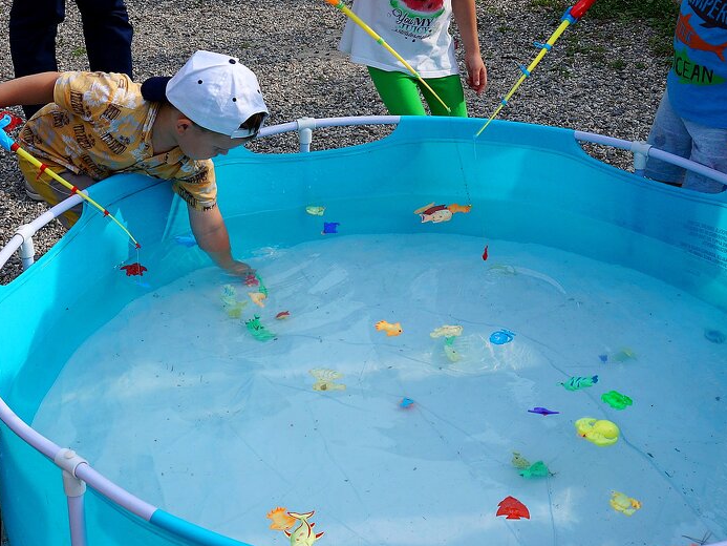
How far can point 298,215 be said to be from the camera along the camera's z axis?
388 cm

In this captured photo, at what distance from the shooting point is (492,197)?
3.91m

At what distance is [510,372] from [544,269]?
655 mm

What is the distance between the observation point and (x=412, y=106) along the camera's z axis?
3.74m

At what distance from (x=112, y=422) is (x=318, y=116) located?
2.37 meters

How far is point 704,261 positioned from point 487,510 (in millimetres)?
1355

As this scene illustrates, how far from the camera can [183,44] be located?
18.9ft

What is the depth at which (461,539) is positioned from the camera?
8.36ft

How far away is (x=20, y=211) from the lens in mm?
4017

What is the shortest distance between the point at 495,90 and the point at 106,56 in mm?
2078

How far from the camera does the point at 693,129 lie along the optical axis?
129 inches

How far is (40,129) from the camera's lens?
10.2 ft

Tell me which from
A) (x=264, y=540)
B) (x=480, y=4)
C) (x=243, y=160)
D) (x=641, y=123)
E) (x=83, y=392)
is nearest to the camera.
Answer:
(x=264, y=540)

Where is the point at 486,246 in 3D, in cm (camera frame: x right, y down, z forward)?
(45, -10, 384)

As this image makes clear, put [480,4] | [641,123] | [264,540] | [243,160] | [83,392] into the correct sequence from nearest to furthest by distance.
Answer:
[264,540]
[83,392]
[243,160]
[641,123]
[480,4]

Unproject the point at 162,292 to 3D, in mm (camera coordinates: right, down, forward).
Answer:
(-700, 68, 3486)

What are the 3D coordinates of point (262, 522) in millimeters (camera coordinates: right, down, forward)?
(-255, 629, 2559)

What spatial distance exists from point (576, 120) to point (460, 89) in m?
1.21

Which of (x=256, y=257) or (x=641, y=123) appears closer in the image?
(x=256, y=257)

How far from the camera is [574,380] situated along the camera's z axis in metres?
3.15

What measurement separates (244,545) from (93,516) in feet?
1.28

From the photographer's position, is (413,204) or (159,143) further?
(413,204)

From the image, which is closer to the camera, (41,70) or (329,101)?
(41,70)
